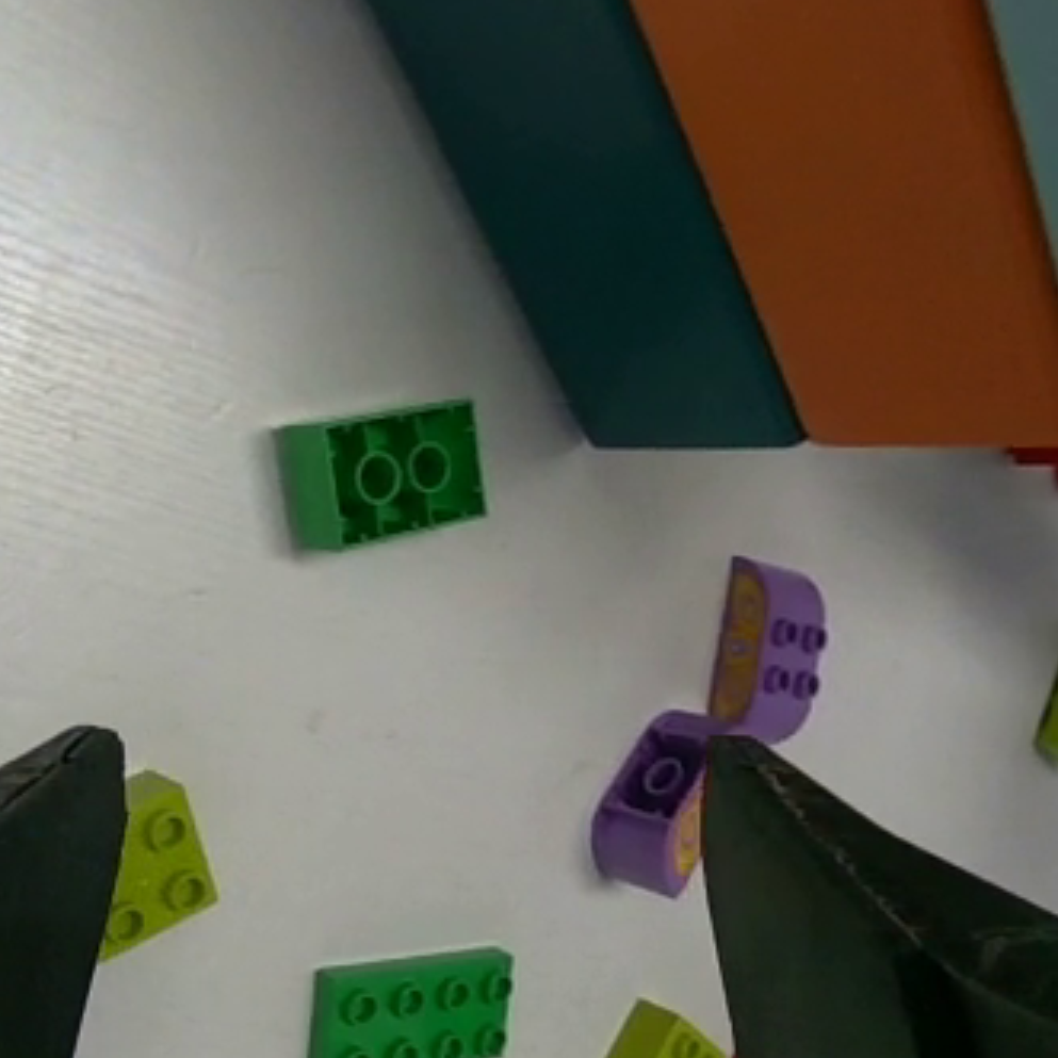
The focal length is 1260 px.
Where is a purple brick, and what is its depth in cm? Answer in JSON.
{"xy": [771, 637], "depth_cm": 41.7}
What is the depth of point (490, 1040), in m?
0.370
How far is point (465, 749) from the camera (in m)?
0.366
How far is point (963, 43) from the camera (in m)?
0.222
